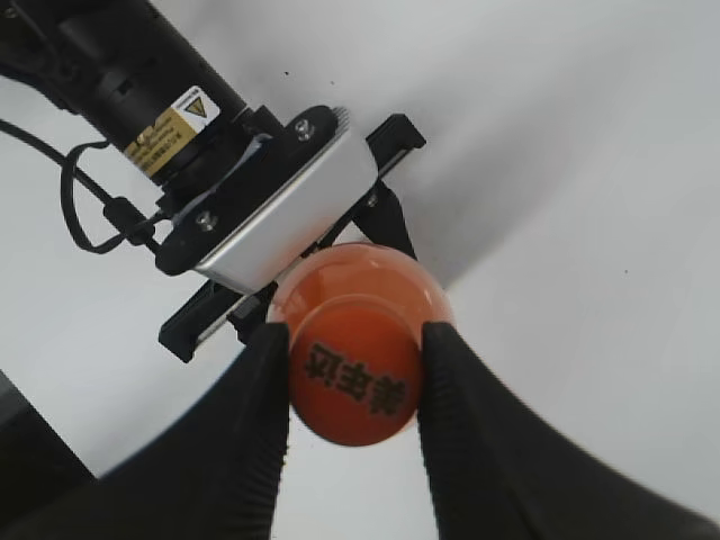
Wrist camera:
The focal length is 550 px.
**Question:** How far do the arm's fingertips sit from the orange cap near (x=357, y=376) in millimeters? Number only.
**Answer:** 11

